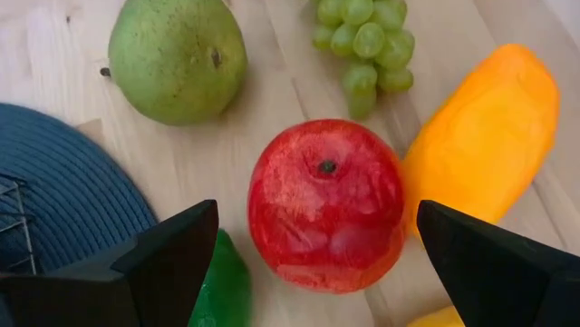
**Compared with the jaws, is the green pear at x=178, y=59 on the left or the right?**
left

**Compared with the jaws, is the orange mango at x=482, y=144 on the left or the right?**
right

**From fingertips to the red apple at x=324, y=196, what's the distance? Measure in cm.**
around 0.8 centimetres

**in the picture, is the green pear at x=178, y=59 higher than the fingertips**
yes

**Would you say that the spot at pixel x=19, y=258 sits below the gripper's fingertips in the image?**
yes

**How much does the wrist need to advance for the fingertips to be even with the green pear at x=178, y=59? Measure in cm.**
around 5.7 centimetres

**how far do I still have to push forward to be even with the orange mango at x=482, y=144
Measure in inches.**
around 1.3 inches

